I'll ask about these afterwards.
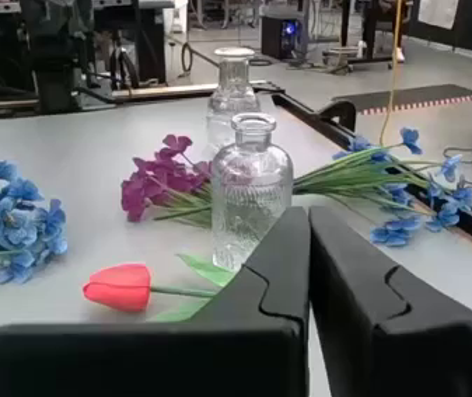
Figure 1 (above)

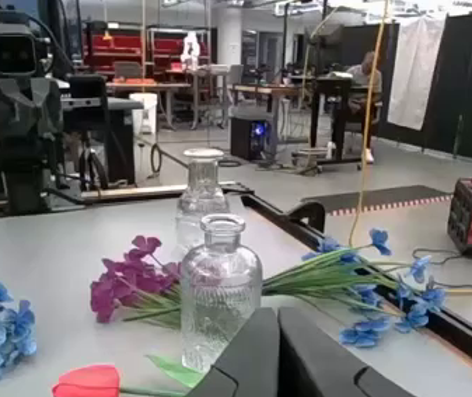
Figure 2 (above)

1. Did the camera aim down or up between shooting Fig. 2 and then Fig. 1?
down
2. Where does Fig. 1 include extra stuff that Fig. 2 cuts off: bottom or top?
bottom
